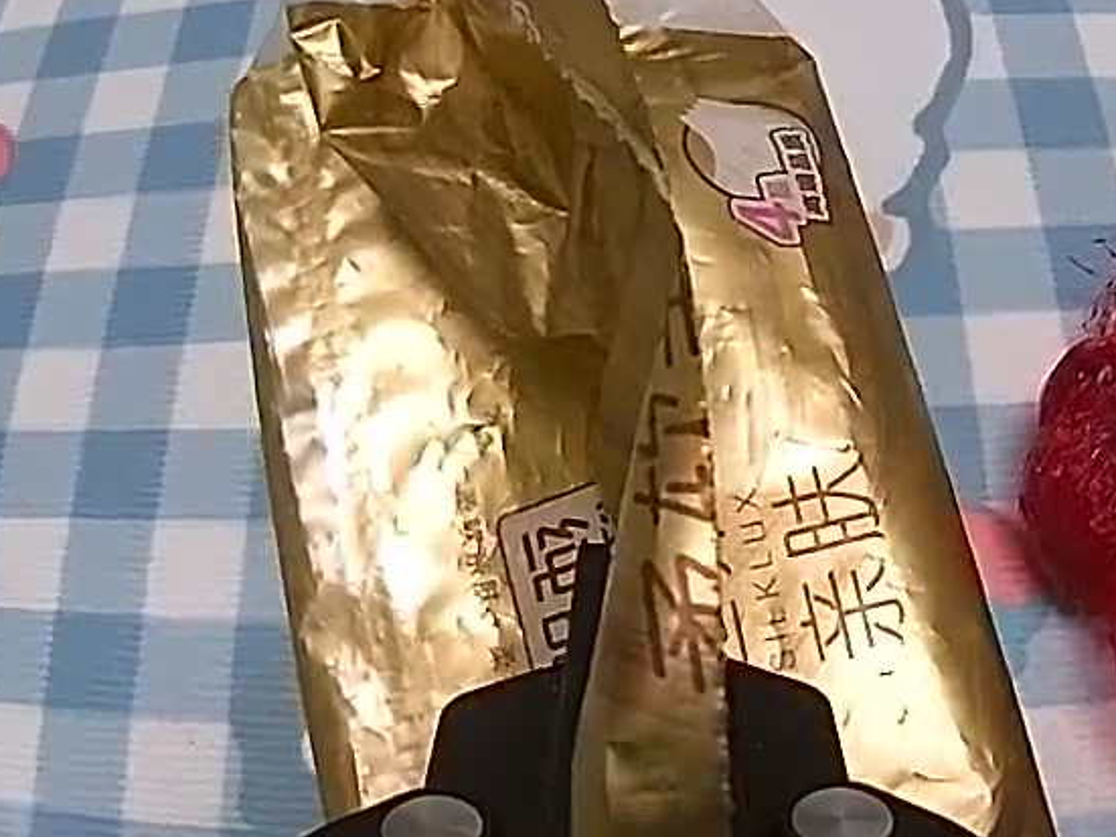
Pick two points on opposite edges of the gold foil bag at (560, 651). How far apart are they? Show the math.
Physical size ≈ 7.8 cm
Opposite edges: (305, 698), (974, 576)
Size in the image = √((974 − 305)² + (698 − 576)²) = 680 px
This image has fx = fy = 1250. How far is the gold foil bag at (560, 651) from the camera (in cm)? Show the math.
Depth = focal length × physical size / size in the image = 1250 × 7.8 / 680 = 14.3 cm
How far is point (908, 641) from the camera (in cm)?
13.4
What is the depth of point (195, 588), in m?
0.167
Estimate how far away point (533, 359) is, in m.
0.143
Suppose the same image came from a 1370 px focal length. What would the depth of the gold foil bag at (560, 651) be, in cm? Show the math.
Depth = focal length × physical size / size in the image = 1370 × 7.8 / 680 = 15.7 cm
